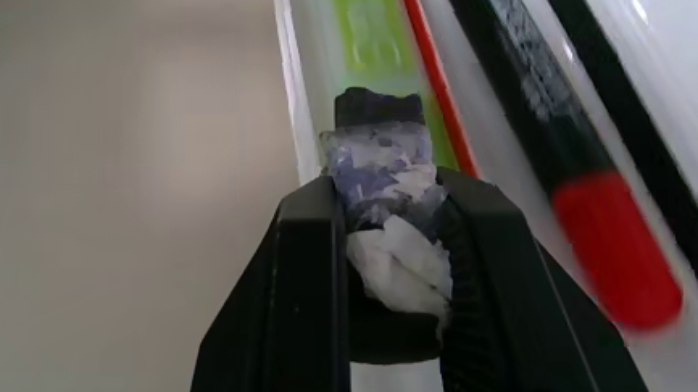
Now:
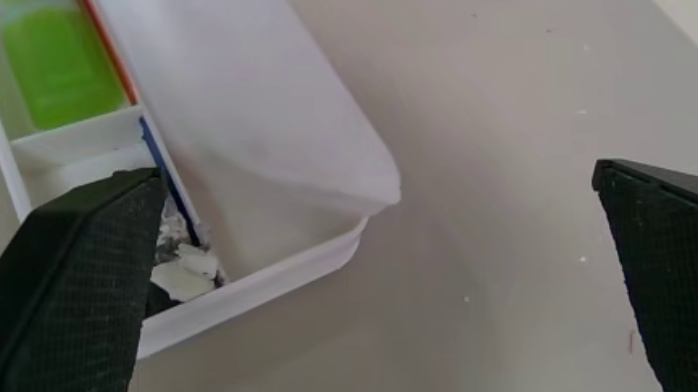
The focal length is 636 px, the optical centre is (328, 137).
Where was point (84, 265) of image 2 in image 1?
on the gripper
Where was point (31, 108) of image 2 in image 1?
hidden
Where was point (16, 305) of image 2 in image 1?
on the gripper
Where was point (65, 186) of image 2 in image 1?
hidden
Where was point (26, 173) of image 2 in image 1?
hidden
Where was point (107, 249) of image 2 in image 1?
on the gripper
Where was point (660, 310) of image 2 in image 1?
on the gripper
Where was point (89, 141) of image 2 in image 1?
hidden
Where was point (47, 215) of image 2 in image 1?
on the gripper
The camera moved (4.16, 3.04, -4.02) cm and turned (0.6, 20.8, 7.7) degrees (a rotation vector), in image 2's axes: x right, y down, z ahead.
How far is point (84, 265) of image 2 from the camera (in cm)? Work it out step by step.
In image 1: it moves with the camera, so can't triangulate
Depth by eye ~ 7.1 cm
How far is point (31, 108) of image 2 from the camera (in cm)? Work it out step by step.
In image 1: hidden, so can't triangulate
Depth by eye ~ 17.9 cm
